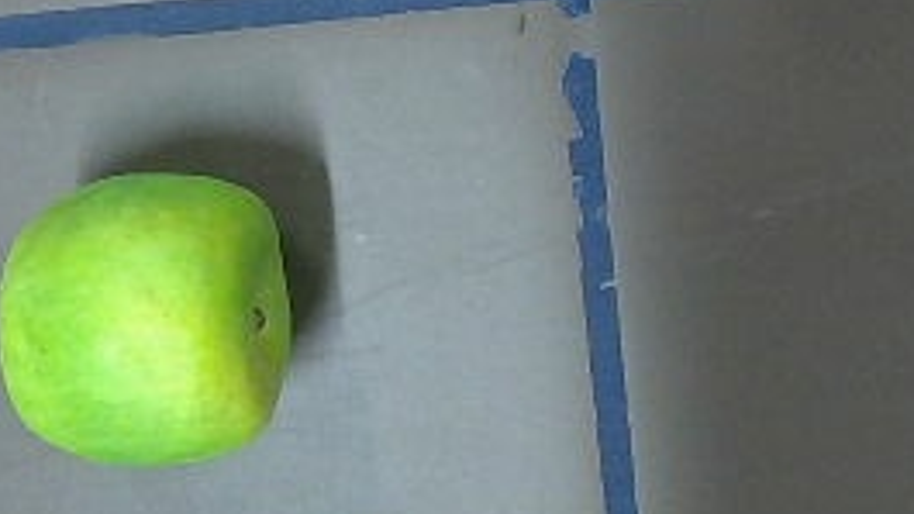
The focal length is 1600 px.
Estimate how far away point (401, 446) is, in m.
0.486
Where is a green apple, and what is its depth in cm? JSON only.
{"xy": [146, 284], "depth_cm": 40.5}
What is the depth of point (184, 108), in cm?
46.6
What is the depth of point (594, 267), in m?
0.475
